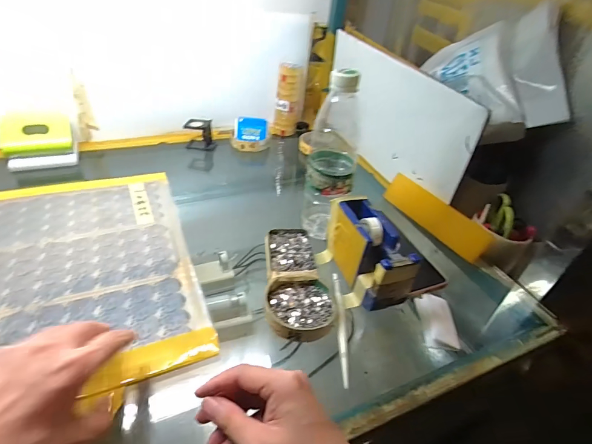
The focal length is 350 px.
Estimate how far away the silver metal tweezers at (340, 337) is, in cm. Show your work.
Edges: (337, 274), (346, 389)
Real size across the line of sight: about 12.7 cm
Size in pixels = sqrt((346 - 337)^2 + (389 - 274)^2) = 115 px
Depth = focal length * real size / size in pixels = 350 * 12.7 / 115 = 38.7 cm
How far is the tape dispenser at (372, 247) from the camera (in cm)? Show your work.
Edges: (366, 198), (367, 309)
Real size across the line of sight: about 13.5 cm
Size in pixels = sqrt((367 - 366)^2 + (309 - 198)^2) = 111 px
Depth = focal length * real size / size in pixels = 350 * 13.5 / 111 = 42.6 cm
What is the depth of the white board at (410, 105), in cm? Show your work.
Edges: (333, 61), (480, 138)
Real size across the line of sight: about 30.2 cm
Size in pixels = sqrt((480 - 333)^2 + (138 - 61)^2) = 166 px
Depth = focal length * real size / size in pixels = 350 * 30.2 / 166 = 63.7 cm
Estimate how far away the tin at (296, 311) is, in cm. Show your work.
Edges: (266, 311), (335, 311)
Real size across the line of sight: about 7.7 cm
Size in pixels = 335 - 266 = 69 px
Depth = focal length * real size / size in pixels = 350 * 7.7 / 69 = 39.1 cm
